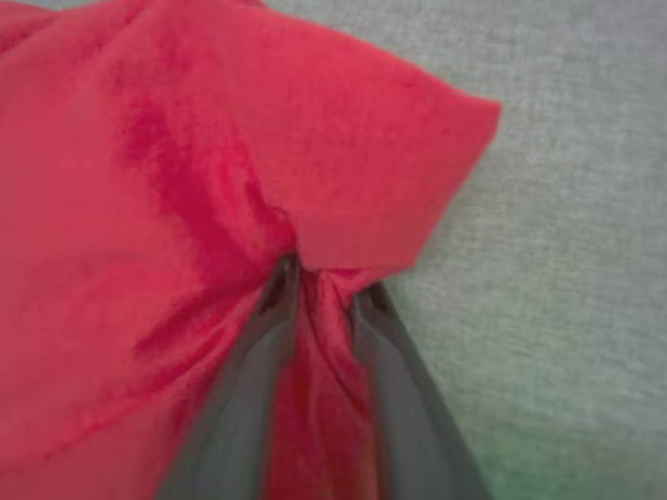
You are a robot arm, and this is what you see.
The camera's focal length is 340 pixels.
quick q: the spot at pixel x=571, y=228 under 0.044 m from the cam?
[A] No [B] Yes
[A] No
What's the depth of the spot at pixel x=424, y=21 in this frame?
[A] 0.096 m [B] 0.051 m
[A] 0.096 m
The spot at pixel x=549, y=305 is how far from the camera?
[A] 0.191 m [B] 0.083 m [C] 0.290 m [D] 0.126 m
[B] 0.083 m
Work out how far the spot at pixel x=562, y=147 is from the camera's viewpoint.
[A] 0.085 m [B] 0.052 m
[A] 0.085 m
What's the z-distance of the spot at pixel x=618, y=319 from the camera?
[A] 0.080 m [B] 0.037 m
[A] 0.080 m
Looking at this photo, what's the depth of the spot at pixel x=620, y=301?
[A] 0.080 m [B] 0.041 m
[A] 0.080 m
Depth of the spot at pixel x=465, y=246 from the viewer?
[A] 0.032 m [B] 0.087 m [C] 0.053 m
[B] 0.087 m
